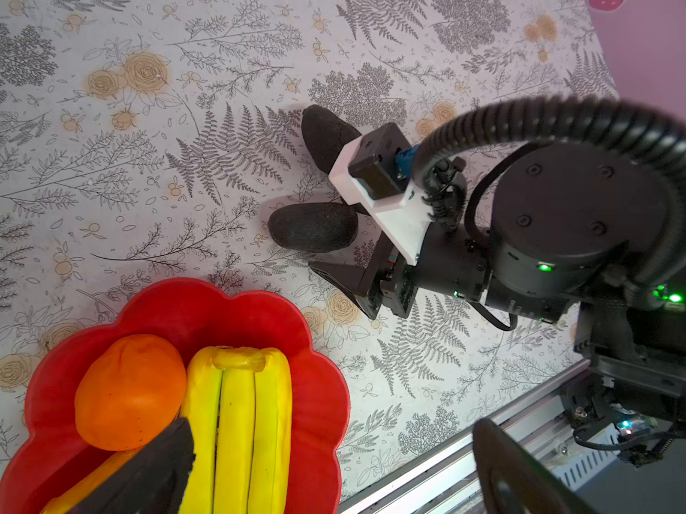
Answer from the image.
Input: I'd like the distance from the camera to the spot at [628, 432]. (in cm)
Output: 40.4 centimeters
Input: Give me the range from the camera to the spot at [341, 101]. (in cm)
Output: 36.4 centimeters
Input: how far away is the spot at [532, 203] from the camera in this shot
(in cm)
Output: 14.7 centimeters
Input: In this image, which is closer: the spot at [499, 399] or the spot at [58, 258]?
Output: The spot at [58, 258]
